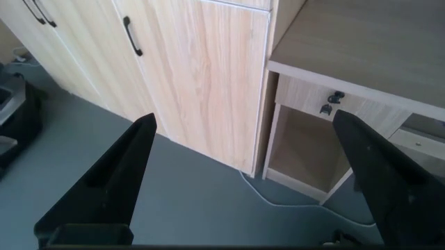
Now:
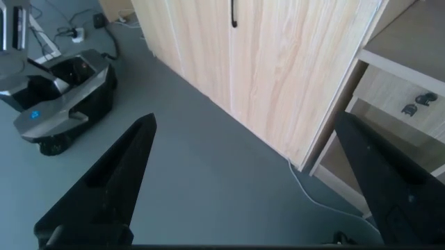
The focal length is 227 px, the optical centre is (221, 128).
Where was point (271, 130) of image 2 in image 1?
[213, 148]
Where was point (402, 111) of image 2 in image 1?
[321, 111]
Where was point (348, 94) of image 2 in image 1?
[271, 103]
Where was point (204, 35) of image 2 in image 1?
[113, 67]
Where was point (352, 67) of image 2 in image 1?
[265, 78]
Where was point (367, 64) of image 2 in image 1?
[278, 74]
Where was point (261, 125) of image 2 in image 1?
[202, 144]
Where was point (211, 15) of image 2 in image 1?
[112, 46]
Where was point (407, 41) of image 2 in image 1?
[307, 44]
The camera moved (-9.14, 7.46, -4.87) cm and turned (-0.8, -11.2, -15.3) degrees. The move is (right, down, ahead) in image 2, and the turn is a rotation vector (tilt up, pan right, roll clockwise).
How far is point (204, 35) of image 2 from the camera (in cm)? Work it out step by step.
Match in image 1: (113, 67)
Lens distortion: small
With the camera's turn undone = (113, 67) rotated by (0.8, 11.2, 15.3) degrees = (181, 48)
Parallax in x = 181 - 204 = -23 px
Pixels from centre = 181 - 221 = -40 px
Depth = (focal length · move right - pixels from centre · move ahead) / parallax = (227 · (-9.14) - (-40) · (-4.87)) / (-23) = (-2074.78 - 194.8) / (-23) = -2269.58 / (-23) = 98.7 cm
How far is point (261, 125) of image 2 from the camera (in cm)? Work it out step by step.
Match in image 1: (202, 144)
Lens distortion: small
With the camera's turn undone = (202, 144) rotated by (0.8, 11.2, 15.3) degrees = (243, 141)
Parallax in x = 243 - 261 = -18 px
Pixels from centre = 243 - 221 = 22 px
Depth = (focal length · move right - pixels from centre · move ahead) / parallax = (227 · (-9.14) - 22 · (-4.87)) / (-18) = (-2074.78 - (-107.14)) / (-18) = -1967.64 / (-18) = 109.3 cm
